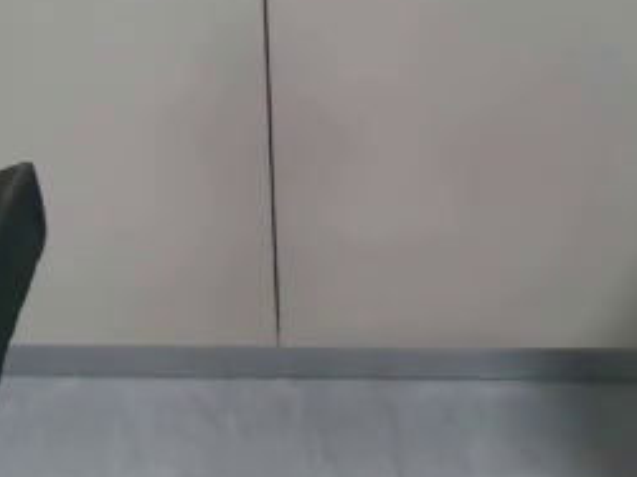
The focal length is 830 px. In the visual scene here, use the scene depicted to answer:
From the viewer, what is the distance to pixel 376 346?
2.899ft

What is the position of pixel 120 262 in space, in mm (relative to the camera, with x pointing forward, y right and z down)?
(788, -191, 23)

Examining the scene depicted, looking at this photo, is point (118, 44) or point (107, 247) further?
point (107, 247)

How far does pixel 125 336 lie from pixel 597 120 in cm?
51.1

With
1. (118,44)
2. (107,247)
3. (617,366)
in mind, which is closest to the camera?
(118,44)

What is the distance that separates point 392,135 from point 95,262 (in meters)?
0.31

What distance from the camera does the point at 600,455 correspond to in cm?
91.4

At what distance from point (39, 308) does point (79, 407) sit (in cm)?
18.4

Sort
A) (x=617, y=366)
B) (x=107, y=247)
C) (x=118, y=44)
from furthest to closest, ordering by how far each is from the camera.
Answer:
1. (x=617, y=366)
2. (x=107, y=247)
3. (x=118, y=44)

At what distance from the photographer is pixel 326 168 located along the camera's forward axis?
718mm

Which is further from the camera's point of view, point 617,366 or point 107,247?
point 617,366

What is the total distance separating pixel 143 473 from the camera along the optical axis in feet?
2.95

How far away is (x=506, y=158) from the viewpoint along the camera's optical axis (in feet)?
2.34

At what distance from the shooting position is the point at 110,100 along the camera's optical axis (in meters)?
0.66

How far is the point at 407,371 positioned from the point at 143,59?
1.696 ft

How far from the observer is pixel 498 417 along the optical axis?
950mm

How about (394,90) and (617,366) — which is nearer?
(394,90)

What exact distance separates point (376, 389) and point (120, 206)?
0.40 meters

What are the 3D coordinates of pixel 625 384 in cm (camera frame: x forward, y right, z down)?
(98.1, 36.4, 17.3)

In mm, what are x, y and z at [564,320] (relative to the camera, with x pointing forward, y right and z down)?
(862, 257, 86)

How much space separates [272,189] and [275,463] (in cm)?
34.1

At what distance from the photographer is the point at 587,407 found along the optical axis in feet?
3.15

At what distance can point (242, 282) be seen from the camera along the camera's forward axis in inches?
32.00
